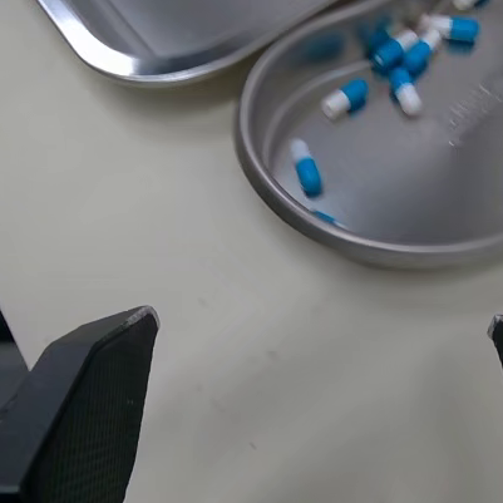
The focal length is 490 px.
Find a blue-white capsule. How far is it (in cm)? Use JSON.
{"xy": [348, 99], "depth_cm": 18.6}
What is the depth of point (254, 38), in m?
0.18
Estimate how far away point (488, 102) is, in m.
0.18
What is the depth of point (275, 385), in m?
0.15
